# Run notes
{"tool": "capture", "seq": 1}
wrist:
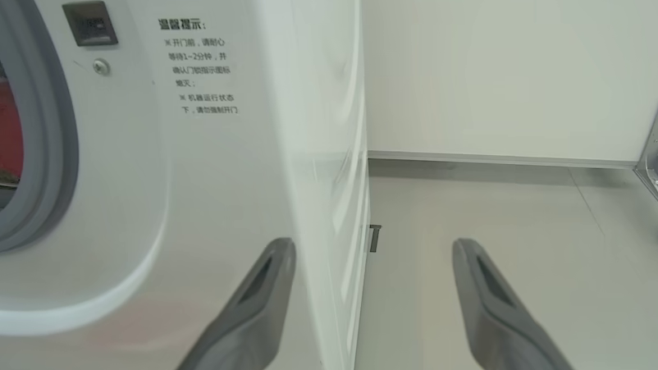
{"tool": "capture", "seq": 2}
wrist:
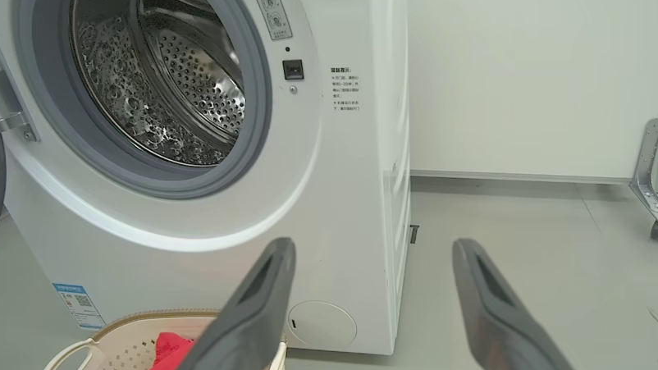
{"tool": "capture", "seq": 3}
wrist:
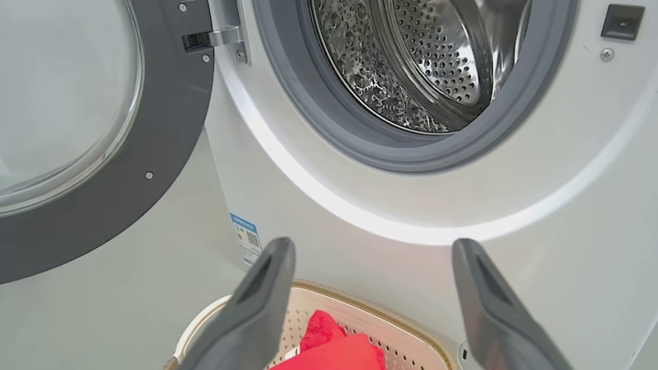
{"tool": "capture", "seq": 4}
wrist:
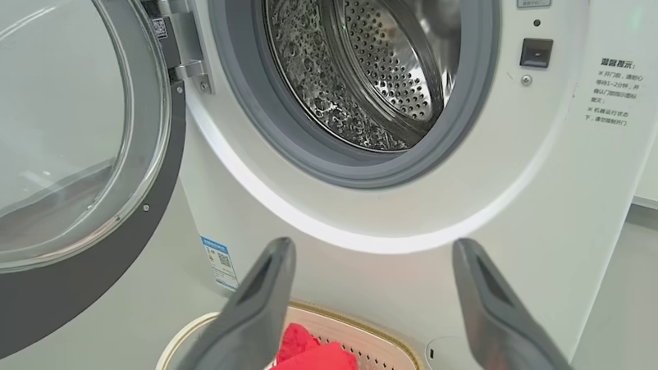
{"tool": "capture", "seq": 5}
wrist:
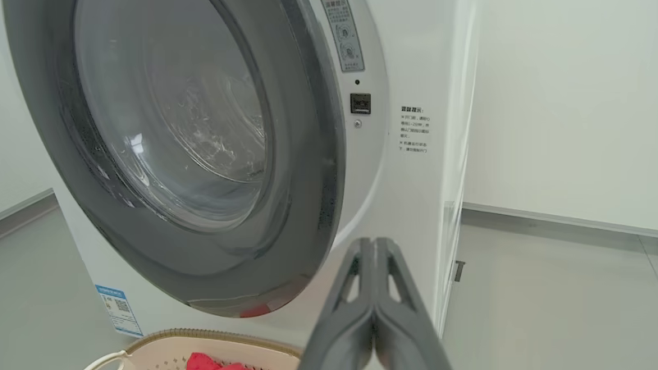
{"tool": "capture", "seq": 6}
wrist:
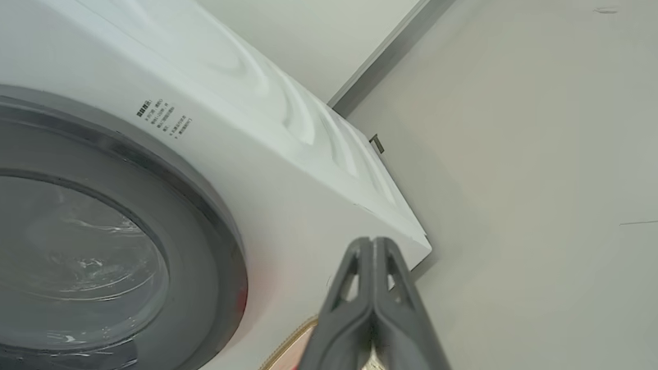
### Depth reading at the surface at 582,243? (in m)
0.492 m

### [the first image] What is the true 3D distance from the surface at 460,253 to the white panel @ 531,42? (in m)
0.735 m

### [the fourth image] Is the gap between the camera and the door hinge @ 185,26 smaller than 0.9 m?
yes

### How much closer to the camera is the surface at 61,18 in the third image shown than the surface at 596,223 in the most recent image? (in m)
0.117 m

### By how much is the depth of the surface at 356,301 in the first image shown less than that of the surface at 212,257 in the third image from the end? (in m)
0.149 m

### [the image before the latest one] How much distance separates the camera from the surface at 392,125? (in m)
0.395 m

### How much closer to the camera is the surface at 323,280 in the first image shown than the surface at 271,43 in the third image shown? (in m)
0.155 m

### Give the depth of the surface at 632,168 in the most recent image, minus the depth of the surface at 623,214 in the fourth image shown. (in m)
0.196 m

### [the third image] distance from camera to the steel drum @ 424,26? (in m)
0.724 m

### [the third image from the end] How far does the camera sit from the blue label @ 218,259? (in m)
0.687 m

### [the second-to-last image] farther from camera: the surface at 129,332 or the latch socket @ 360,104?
the surface at 129,332

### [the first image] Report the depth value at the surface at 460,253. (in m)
0.096 m

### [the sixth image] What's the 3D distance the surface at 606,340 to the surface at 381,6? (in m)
0.805 m

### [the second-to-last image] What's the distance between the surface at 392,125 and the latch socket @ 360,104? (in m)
0.043 m

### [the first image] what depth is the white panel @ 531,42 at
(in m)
0.700 m

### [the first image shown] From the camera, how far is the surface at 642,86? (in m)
0.701 m

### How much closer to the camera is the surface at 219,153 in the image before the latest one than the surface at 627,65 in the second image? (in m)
0.291 m

